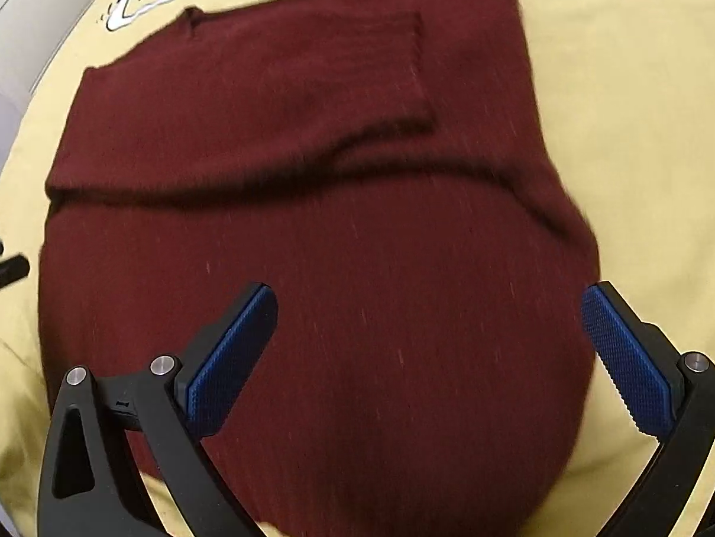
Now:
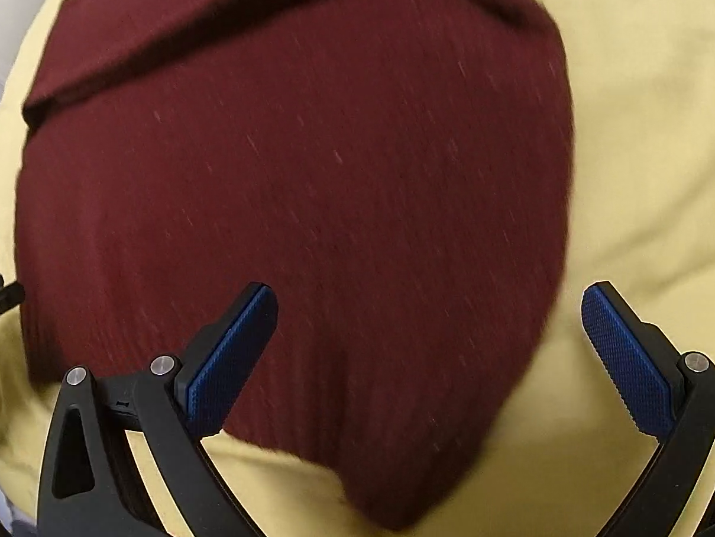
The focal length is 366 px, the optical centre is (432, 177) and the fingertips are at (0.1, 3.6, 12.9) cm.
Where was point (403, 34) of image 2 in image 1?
[459, 245]
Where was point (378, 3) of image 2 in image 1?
[433, 200]
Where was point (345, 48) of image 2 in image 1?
[404, 251]
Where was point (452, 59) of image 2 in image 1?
[502, 276]
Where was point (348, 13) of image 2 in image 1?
[405, 210]
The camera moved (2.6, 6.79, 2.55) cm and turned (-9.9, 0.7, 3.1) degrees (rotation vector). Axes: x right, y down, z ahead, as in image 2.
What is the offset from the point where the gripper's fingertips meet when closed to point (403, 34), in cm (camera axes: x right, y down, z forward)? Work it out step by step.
Same point in image 1: (459, 245)
Lens distortion: small
Without the rotation = (459, 245) rotated by (9.9, -0.7, -3.1) degrees = (456, 180)
Disparity in y = 180 - 34 = 146 px
Pixels from centre = 180 - 177 = 3 px
Depth = (focal length * move down - pixels from centre * move ahead) / disparity = (366 * 6.79 - 3 * 2.55) / 146 = (2485.14 - 7.65) / 146 = 2477.49 / 146 = 17.0 cm
Right of the camera: about -1.4 cm
Down from the camera: about -7.0 cm
Offset = (right, down, depth) - fingertips = (-1.4, -7.0, 17.0) - (0.1, 3.6, 12.9) = (-1.5, -10.6, 4.1) cm
Between the fingers? no
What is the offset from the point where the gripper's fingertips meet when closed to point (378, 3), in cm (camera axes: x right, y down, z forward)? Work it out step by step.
Same point in image 1: (433, 200)
Lens distortion: too large to triangulate
Depth: about 17.1 cm
Right of the camera: about -2.8 cm
Down from the camera: about -8.9 cm
Offset = (right, down, depth) - fingertips = (-2.8, -8.9, 17.1) - (0.1, 3.6, 12.9) = (-2.9, -12.5, 4.2) cm
Between the fingers? no
